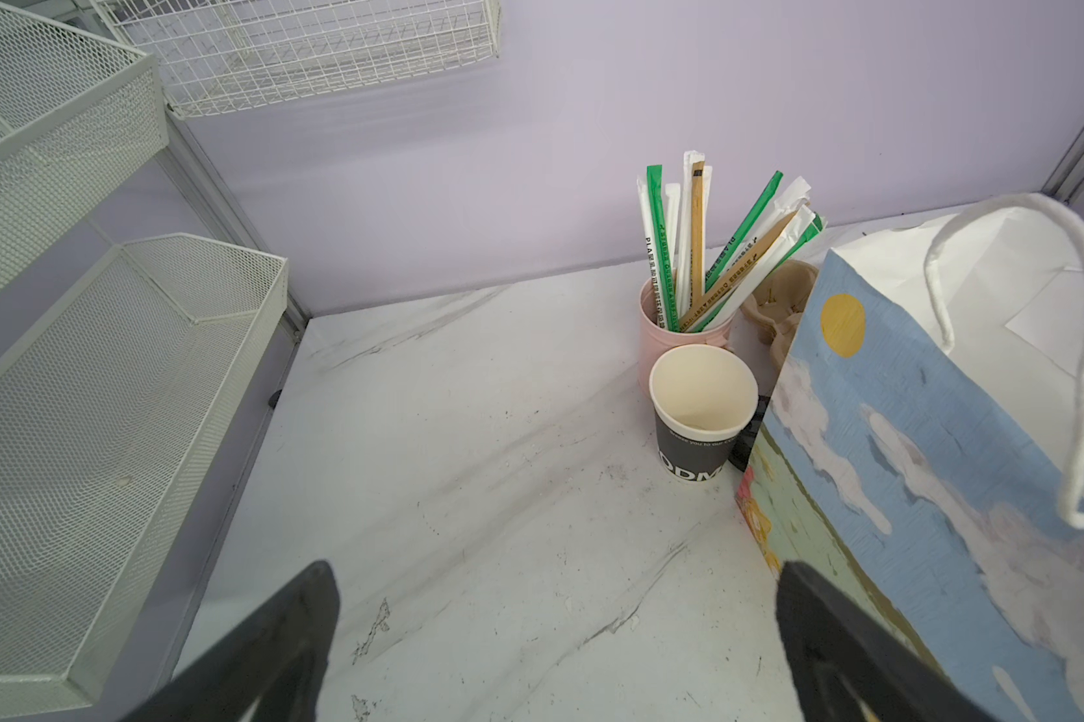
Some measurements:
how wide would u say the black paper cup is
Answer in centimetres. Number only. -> 8.2
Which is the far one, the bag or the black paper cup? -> black paper cup
